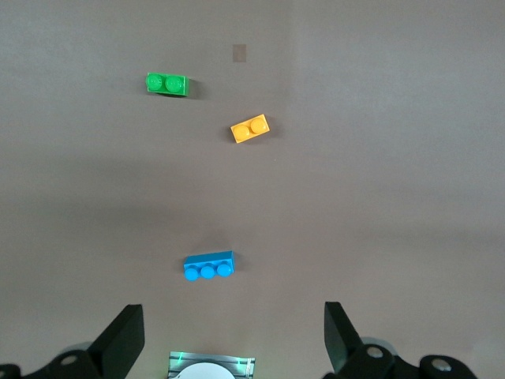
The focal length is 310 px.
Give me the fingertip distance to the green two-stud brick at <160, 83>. 43.9 cm
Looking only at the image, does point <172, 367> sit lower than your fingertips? yes
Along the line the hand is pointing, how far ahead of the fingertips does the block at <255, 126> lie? 37.4 cm
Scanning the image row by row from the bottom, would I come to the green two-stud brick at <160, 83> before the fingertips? no
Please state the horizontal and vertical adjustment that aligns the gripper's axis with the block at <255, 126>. right 1.0 cm; up 14.3 cm
